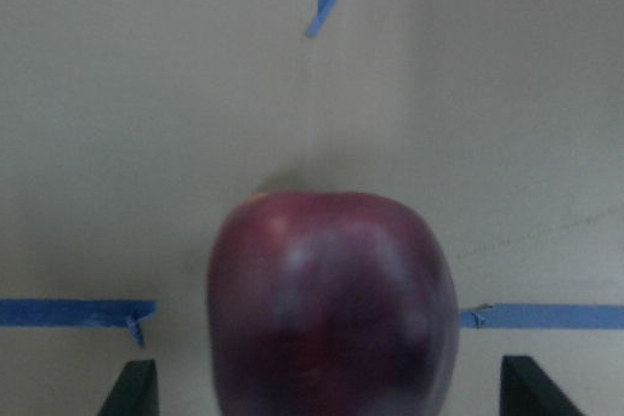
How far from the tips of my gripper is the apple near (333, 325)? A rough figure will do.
2 cm.
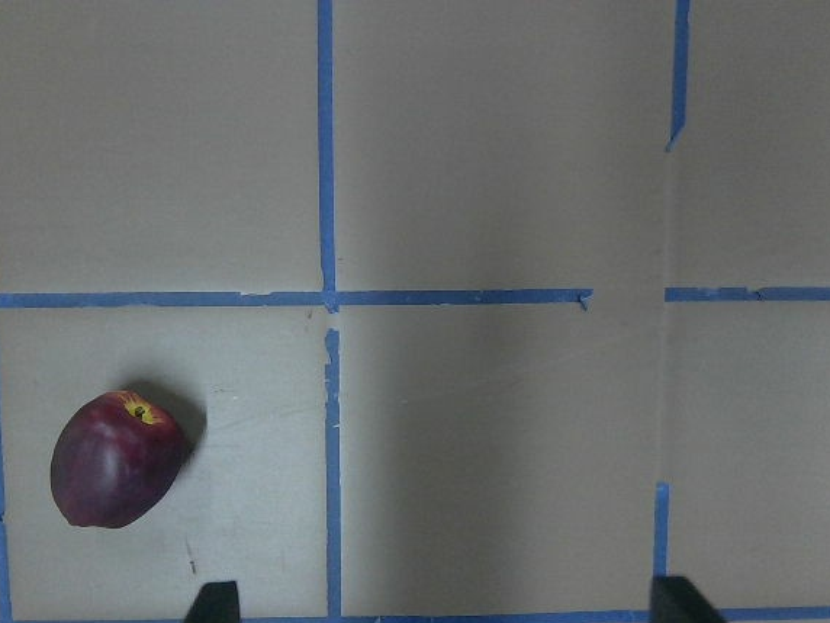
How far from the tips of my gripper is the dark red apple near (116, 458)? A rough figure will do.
31 cm.
